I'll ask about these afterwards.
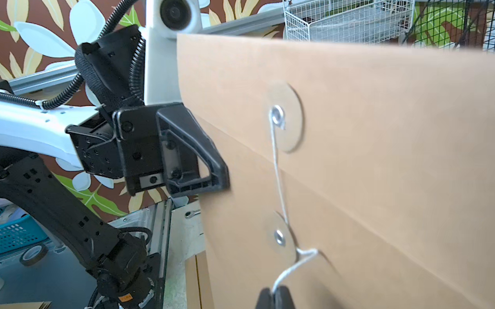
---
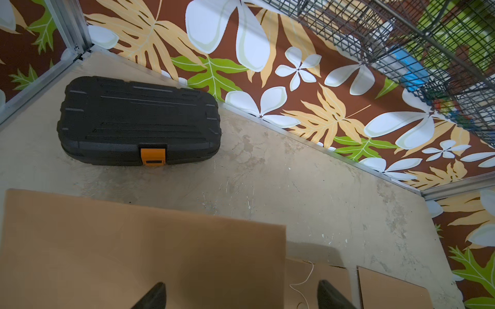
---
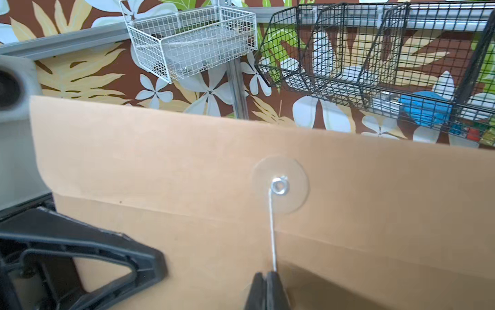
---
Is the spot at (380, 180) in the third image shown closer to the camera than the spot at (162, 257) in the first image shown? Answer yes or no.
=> Yes
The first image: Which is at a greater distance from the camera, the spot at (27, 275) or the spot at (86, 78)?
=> spot at (27, 275)
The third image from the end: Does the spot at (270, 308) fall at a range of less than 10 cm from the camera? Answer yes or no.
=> Yes
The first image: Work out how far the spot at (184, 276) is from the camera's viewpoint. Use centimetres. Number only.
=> 60.6
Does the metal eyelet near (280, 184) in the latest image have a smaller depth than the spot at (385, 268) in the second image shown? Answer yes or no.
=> Yes
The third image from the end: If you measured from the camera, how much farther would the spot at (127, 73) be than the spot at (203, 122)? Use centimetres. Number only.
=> 8.0
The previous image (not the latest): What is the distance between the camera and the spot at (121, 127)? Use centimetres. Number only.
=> 26.5
